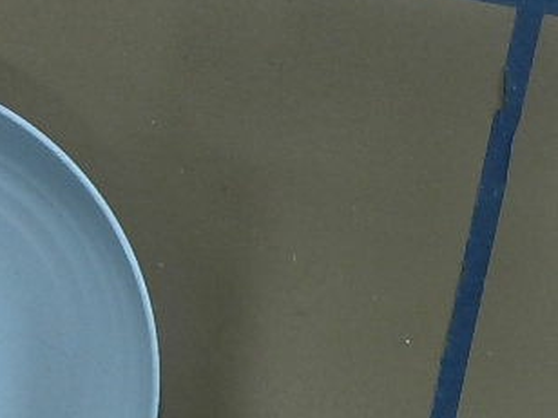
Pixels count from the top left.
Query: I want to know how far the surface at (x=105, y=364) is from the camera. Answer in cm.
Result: 33.0cm
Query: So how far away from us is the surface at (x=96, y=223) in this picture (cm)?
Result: 31.8cm
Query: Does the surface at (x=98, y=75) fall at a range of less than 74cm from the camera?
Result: yes
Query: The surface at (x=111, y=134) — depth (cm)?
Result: 33.4cm
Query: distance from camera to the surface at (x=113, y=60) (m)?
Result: 0.332m
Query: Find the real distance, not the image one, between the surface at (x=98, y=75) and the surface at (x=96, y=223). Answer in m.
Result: 0.061m
